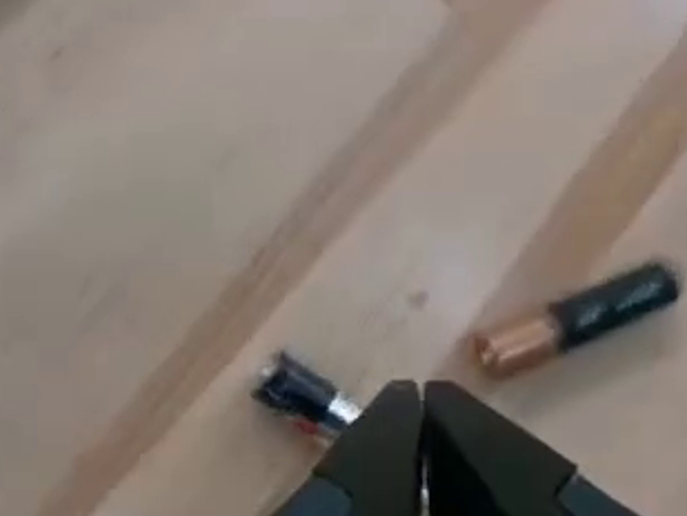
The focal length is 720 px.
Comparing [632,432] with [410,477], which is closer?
[410,477]

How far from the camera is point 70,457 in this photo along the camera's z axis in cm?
12.2

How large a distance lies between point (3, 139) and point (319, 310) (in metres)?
0.06

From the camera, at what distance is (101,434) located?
124 mm

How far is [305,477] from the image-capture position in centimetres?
12.9

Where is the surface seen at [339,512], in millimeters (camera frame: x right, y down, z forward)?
(0, 23, 64)

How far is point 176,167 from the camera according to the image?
0.13 metres

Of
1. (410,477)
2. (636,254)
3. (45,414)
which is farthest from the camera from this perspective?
(636,254)

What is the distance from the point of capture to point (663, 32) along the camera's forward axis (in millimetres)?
152

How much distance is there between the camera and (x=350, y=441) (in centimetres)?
8.2

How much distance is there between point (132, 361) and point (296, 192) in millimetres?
42

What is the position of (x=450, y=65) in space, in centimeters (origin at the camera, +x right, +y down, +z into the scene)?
(2.1, -3.8, 14.3)

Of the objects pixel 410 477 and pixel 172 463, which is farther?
pixel 172 463

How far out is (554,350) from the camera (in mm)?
136

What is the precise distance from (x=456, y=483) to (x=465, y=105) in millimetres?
84

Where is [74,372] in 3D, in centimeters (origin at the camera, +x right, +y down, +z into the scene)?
(-4.6, 2.0, 12.4)

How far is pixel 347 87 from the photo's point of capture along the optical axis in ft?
0.46

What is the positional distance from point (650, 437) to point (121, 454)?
0.333 feet

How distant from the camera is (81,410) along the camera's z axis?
4.86 inches

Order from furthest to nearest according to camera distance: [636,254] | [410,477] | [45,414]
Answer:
[636,254], [45,414], [410,477]

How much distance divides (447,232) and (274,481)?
2.22 inches

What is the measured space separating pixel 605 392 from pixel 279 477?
66 mm

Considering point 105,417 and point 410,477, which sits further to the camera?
point 105,417
